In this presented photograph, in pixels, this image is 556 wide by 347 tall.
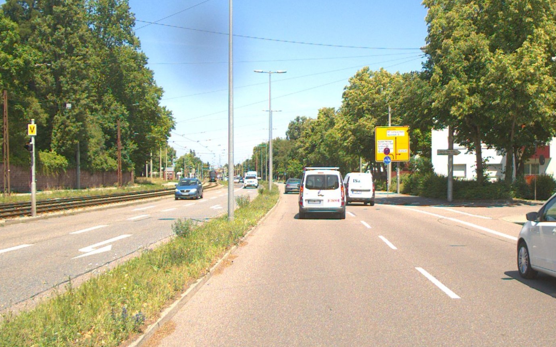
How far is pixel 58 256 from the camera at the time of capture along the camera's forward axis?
1293cm

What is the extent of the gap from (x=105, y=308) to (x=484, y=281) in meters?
5.76

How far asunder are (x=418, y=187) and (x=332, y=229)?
1381 inches

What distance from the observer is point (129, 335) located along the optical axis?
5.75 meters

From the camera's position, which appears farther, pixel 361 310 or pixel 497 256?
pixel 497 256

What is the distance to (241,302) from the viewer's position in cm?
799

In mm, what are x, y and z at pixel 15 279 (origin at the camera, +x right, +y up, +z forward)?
(-3963, -1523, 10097)

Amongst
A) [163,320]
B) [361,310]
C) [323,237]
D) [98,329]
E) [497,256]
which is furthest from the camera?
[323,237]

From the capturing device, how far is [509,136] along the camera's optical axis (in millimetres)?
38658

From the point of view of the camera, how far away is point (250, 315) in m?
7.19

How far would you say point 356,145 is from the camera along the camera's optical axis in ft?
247

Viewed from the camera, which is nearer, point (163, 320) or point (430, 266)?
point (163, 320)

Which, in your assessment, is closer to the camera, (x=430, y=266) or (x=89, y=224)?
(x=430, y=266)

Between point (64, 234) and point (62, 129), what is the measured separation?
166ft

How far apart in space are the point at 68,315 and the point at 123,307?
50cm

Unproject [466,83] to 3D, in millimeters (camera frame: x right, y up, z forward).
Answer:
(10818, 4931, 36617)

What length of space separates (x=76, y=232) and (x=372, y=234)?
849 centimetres

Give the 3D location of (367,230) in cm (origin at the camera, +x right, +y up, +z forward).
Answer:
(262, -158, 1889)

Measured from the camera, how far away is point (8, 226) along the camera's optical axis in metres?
21.4

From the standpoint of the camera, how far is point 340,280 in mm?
9730

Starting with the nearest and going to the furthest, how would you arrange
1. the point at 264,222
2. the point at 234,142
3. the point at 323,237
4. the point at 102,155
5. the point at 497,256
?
the point at 497,256 → the point at 323,237 → the point at 234,142 → the point at 264,222 → the point at 102,155

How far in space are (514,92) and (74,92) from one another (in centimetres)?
4352

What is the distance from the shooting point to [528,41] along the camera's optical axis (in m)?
35.8
